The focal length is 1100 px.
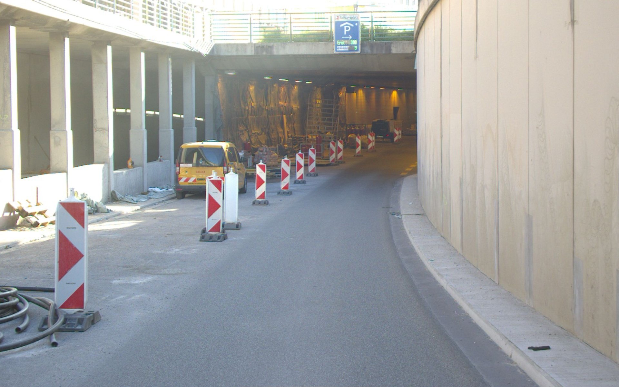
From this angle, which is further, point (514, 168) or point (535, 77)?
point (514, 168)

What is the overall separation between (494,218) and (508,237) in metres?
1.20

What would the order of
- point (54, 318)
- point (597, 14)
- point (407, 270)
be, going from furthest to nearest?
1. point (407, 270)
2. point (54, 318)
3. point (597, 14)

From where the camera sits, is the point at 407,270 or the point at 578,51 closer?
the point at 578,51

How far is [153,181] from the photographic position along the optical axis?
3561 centimetres

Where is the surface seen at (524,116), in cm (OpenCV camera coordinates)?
(235, -78, 1196)

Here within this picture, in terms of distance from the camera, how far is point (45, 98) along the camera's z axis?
130 feet

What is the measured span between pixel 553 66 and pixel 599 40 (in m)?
1.76

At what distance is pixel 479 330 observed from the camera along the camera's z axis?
10581 millimetres

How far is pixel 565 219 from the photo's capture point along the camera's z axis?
9896 mm

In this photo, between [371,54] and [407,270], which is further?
[371,54]

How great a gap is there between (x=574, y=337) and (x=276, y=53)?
3691 centimetres

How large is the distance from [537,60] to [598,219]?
115 inches

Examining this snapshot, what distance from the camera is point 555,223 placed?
1034 cm

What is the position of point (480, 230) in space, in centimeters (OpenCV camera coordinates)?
(249, 58, 1586)

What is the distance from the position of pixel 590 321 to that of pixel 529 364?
2.75 feet

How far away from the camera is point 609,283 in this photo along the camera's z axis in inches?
330

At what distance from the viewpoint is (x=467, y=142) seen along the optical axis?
57.6 feet

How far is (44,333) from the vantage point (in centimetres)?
1000

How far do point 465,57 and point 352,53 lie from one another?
2742 cm

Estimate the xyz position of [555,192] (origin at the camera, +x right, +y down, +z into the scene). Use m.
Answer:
(2.32, 0.03, 10.31)

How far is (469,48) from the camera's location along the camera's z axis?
17303mm

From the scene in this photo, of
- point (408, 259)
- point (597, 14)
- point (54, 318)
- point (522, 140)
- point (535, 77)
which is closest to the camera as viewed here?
point (597, 14)
